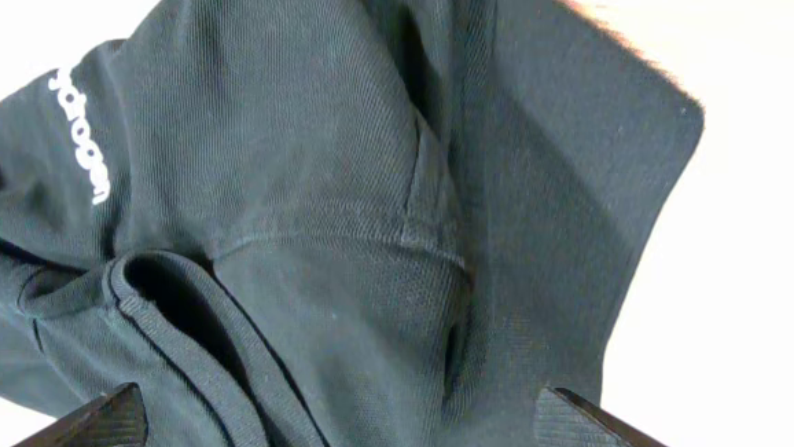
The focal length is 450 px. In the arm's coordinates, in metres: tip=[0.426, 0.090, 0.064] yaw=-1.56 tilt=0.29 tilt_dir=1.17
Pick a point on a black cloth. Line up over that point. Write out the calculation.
Black cloth: at (337, 259)
Where the gripper would land: (388, 318)
Offset right in the image ~ -0.016 m
Offset up in the image ~ 0.016 m
Image right, in the arm's axes = (cos(yaw), sin(yaw)) = (cos(-1.56), sin(-1.56)) = (0.011, -1.000)
Image up, in the arm's axes = (-sin(yaw), cos(yaw)) = (1.000, 0.011)
Move = offset right * image right + offset up * image up = -0.016 * (0.011, -1.000) + 0.016 * (1.000, 0.011) = (0.016, 0.016) m
Target = tip + move = (0.426, 0.090) + (0.016, 0.016) = (0.442, 0.106) m
Distance to move = sqrt(0.016**2 + 0.016**2) = 0.023 m
Already lined up (within 0.02 m)? 0.023 >= 0.02, so no
